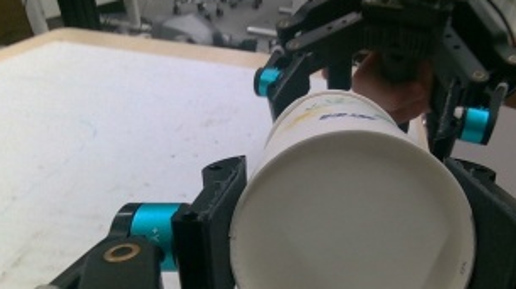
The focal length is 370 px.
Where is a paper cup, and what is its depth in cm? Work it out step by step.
Pixel: (352, 235)
Edge pixels: (248, 185), (465, 284)
Span in pixels = sqrt((465 - 248)^2 + (284 - 185)^2) = 239 px
True span: about 5.2 cm
Distance = focal length * true span / span in pixels = 370 * 5.2 / 239 = 8.1 cm
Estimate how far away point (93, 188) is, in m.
0.276
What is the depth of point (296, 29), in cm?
20.6
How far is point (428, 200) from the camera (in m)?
0.077
